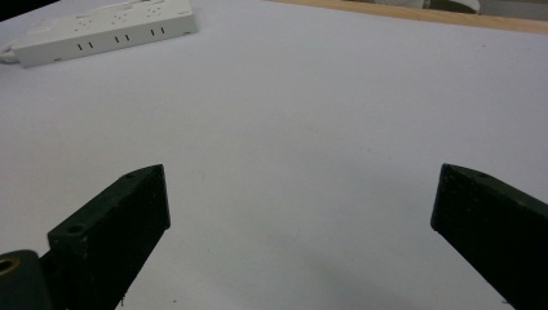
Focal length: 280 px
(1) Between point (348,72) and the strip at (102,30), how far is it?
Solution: The distance is about 11.6 inches.
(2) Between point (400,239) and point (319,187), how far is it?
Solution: The distance is about 2.1 inches.
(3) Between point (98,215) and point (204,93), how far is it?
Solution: The distance is about 8.4 inches.
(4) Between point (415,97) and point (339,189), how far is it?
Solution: The distance is about 4.7 inches.
